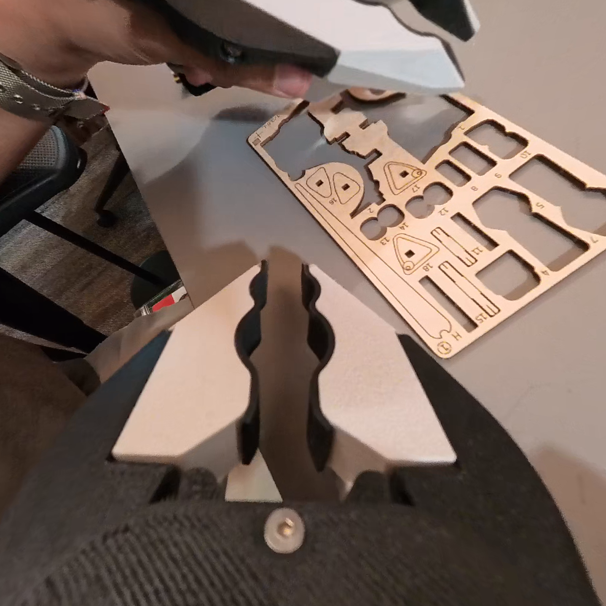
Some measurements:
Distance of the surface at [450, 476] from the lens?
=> 6.3 centimeters
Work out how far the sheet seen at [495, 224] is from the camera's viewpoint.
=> 14.4 centimeters
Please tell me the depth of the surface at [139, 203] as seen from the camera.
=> 135.1 centimeters
